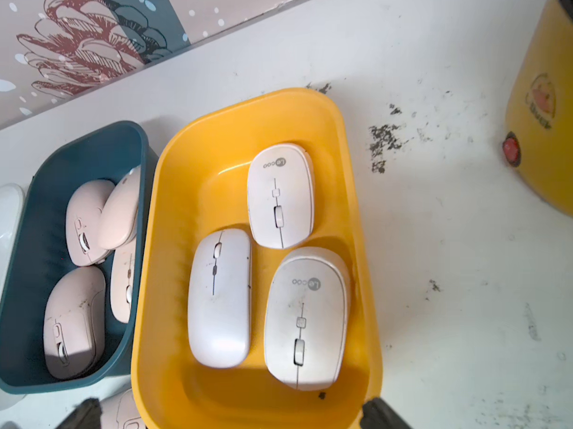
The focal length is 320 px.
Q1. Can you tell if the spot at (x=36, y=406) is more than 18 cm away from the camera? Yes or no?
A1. Yes.

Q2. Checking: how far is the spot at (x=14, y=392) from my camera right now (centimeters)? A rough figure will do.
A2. ~21 cm.

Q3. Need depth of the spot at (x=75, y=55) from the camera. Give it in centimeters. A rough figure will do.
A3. ~48 cm.

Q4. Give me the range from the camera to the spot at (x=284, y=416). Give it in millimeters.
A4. ~224 mm.

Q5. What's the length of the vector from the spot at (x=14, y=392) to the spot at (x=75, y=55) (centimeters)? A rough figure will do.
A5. ~48 cm.

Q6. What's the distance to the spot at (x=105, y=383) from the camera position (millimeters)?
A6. ~270 mm.

